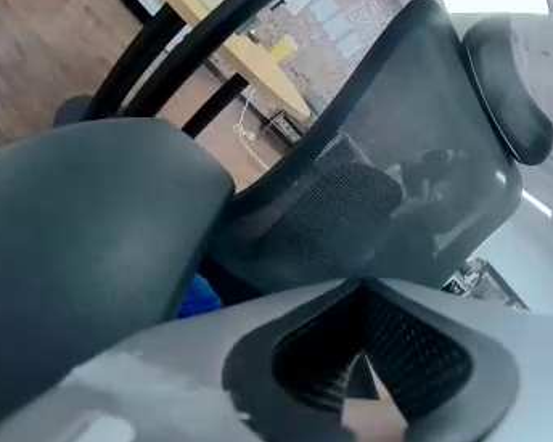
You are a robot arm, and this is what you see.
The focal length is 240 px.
**Measure how far pixel (304, 42) and pixel (232, 65) are from each other.
(1) 2231 mm (2) 4135 mm**
1

**Compute the depth of pixel (304, 42) in camera coordinates.
(1) 2057 mm (2) 1239 mm (3) 449 mm (4) 746 mm**
1

**what depth is pixel (465, 97) at
(1) 601 mm (2) 136 mm (3) 286 mm**
3

**how far away is pixel (465, 97) from pixel (463, 87)**
18 mm

**distance from camera to pixel (311, 209)?
(1) 333 mm (2) 238 mm**
1

**How far back from pixel (550, 84) is pixel (547, 198) along the optical axis?
(1) 986 mm (2) 545 mm (3) 302 mm**
1

**Camera-to-pixel (232, 65) range?
(1) 838 mm (2) 433 mm**
2

